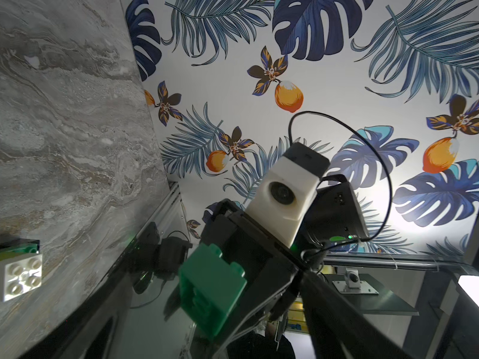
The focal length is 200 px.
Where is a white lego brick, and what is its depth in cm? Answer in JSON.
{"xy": [16, 273], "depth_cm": 19.7}
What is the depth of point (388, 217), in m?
0.652
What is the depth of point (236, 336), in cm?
17.2
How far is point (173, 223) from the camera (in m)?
0.749
